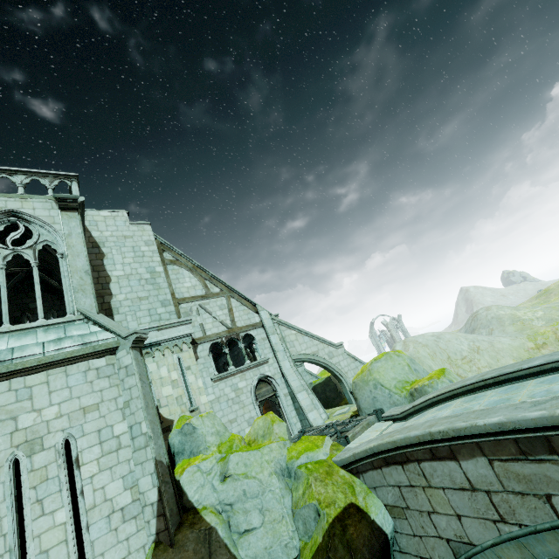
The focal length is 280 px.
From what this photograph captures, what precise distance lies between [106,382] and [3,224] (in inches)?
273

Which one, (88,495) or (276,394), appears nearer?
(88,495)

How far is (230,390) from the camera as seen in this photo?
14023 millimetres

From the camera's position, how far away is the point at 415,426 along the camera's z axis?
6.25m

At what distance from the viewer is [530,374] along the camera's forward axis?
6.74 metres

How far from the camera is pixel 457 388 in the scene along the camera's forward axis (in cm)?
802

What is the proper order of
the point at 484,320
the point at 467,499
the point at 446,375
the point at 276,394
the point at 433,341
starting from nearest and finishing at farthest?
the point at 467,499
the point at 446,375
the point at 276,394
the point at 433,341
the point at 484,320

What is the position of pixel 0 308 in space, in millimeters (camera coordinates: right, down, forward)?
(-13073, 1371, 13094)

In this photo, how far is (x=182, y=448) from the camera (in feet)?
30.5

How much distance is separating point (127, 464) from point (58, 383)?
2880 millimetres

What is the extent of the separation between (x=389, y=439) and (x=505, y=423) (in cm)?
252

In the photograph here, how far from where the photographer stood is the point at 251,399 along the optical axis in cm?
1433

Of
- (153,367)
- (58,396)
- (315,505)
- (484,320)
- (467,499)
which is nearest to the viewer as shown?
(467,499)

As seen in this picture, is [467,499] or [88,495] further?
[88,495]

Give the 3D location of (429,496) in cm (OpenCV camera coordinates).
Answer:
(316, 458, 590)

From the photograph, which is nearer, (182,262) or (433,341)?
(182,262)

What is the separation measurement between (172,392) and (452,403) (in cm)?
1029

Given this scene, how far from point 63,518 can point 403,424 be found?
9639 mm

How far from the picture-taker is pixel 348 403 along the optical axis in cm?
1770

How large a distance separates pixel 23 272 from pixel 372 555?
16806 millimetres

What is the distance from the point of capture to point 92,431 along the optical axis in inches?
295

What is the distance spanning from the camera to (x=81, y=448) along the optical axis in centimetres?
723

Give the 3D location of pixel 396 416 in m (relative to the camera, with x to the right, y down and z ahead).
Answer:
(4.06, 4.73, 9.66)
